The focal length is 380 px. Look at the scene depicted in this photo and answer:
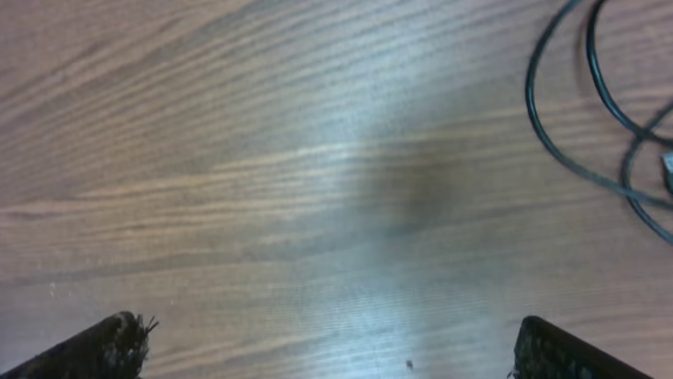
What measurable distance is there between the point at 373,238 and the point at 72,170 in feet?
0.92

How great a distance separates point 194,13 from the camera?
292 millimetres

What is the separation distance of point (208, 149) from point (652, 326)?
1.234ft

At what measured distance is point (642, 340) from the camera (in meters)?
0.29

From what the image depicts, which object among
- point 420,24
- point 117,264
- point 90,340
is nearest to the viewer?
point 90,340

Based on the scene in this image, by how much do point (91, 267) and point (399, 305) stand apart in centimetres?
29.5

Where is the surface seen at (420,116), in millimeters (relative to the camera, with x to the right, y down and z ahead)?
(62, -54, 281)

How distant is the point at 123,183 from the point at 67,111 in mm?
78

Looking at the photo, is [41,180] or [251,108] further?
[41,180]

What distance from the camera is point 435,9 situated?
0.868ft

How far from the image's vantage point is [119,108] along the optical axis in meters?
0.32

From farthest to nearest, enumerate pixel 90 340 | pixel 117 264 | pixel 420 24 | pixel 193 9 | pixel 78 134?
pixel 117 264 → pixel 78 134 → pixel 193 9 → pixel 420 24 → pixel 90 340

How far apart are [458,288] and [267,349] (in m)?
0.18

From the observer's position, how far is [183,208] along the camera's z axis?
0.33m

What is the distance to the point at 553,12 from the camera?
0.25 meters

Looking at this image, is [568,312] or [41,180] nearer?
[568,312]

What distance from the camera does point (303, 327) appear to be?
335 millimetres

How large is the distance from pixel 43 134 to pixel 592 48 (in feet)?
1.45

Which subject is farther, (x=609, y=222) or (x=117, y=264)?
(x=117, y=264)

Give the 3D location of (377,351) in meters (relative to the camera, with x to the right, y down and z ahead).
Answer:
(0.036, 0.143, 0.329)

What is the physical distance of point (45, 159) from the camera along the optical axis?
34.3cm

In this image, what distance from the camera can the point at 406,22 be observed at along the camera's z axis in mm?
269

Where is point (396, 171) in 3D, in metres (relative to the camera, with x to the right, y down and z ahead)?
(0.047, -0.014, 0.292)
